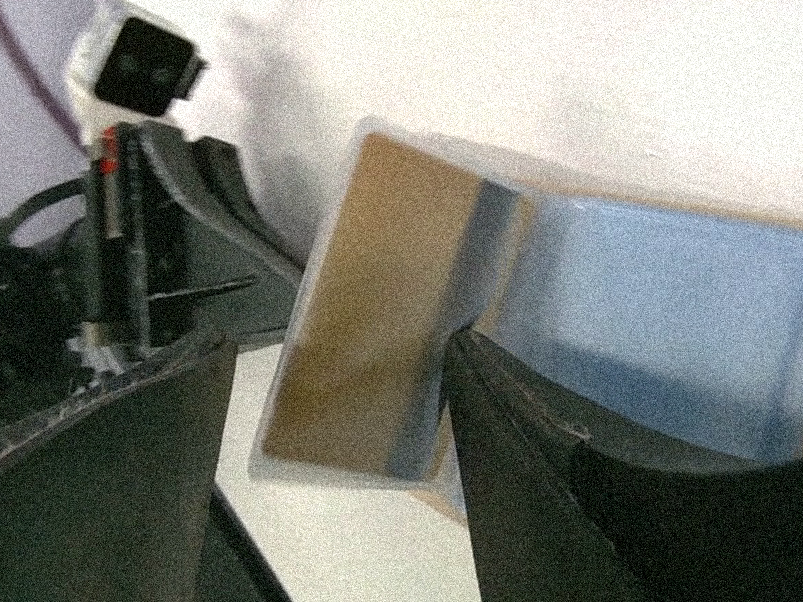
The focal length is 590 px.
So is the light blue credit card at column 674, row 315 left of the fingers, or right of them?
right

